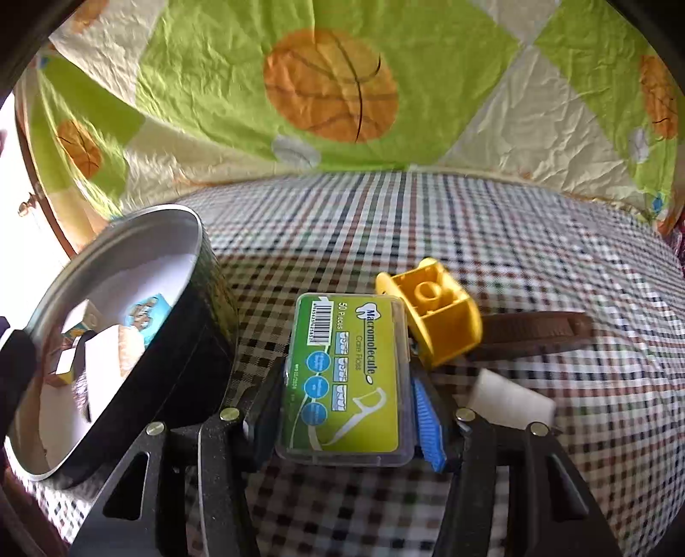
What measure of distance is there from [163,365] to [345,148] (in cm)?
31.5

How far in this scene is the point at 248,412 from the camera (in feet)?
0.248

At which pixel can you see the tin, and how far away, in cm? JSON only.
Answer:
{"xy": [201, 338], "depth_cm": 11.9}

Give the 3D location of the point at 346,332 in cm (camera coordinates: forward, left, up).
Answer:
(11.1, 0.0, -1.6)

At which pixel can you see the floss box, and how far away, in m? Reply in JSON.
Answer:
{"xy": [346, 378], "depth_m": 0.099}

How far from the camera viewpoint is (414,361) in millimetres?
106

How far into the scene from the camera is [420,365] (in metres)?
0.103

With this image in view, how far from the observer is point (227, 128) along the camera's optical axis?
287mm

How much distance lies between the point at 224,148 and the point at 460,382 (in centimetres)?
40.7

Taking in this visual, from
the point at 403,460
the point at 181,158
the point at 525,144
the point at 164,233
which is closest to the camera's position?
the point at 403,460

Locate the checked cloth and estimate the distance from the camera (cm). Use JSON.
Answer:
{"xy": [534, 239], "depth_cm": 20.5}

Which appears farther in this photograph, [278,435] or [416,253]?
[416,253]

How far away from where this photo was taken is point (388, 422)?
0.287 ft

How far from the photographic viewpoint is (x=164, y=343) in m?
0.093

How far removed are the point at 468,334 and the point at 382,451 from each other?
65 millimetres

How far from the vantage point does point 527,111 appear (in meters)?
0.207

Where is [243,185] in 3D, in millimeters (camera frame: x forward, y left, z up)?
(357, 157, 167)

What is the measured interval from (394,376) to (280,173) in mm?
349

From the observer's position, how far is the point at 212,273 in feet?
0.465

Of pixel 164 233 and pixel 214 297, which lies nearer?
pixel 214 297
